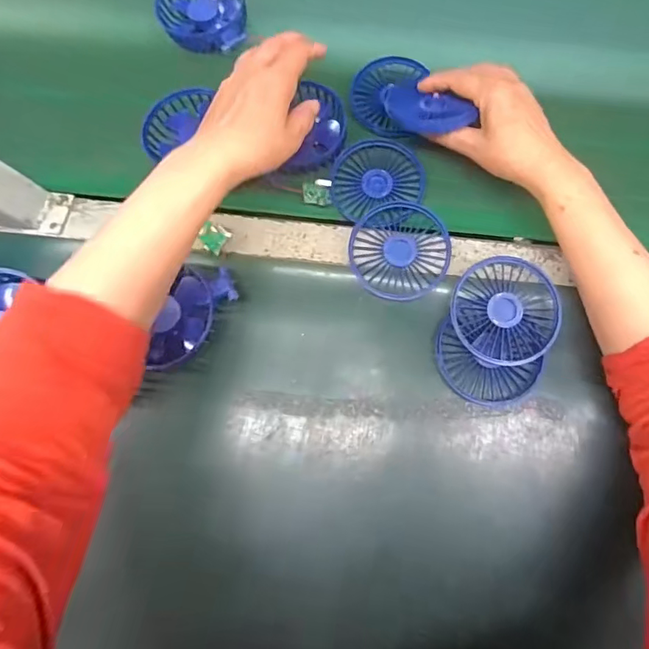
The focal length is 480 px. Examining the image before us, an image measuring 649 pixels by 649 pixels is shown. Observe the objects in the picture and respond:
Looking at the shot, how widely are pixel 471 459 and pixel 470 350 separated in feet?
0.279

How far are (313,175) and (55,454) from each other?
0.289 m

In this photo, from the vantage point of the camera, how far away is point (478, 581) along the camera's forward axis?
37.4 cm

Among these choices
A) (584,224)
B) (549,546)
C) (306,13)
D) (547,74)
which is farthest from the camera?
(306,13)

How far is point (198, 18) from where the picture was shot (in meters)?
0.483

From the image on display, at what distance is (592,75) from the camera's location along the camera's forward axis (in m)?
0.511

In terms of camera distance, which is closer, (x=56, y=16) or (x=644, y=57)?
(x=644, y=57)

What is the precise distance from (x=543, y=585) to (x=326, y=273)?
292 mm

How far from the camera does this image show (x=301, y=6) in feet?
2.215

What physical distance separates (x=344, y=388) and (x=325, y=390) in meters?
0.015

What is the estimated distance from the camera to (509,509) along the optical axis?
0.379 metres

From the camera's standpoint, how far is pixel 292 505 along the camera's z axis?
413 mm

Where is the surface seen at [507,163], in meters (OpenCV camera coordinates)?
(0.148, -0.128, 0.351)

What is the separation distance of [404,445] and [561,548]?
13.6cm

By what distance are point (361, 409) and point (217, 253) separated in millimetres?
184

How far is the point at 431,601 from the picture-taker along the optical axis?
376mm

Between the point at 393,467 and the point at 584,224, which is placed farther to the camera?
the point at 393,467

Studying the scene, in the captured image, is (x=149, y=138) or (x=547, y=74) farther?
(x=547, y=74)

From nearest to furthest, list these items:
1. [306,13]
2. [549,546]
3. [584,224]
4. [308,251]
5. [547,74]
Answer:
[584,224]
[549,546]
[308,251]
[547,74]
[306,13]

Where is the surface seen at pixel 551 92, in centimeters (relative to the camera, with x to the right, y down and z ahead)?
(29.8, -30.2, 55.3)

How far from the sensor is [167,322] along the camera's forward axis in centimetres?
41.7

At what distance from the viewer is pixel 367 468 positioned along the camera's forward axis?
0.405 m

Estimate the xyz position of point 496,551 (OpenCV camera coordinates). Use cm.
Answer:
(13.4, 16.7, 37.5)
